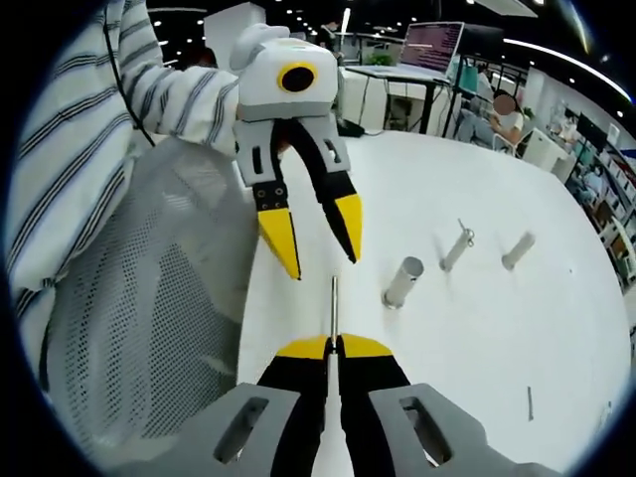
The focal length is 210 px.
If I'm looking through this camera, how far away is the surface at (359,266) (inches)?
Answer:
9.2 inches.
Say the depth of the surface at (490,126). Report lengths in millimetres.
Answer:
It's roughly 1329 millimetres from the lens.
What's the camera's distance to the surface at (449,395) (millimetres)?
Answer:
I'd estimate 136 millimetres.
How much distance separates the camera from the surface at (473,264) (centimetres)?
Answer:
Depth: 23.0 centimetres.
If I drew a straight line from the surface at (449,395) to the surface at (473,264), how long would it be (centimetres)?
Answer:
approx 16.8 centimetres
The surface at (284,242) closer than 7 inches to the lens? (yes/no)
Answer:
Yes
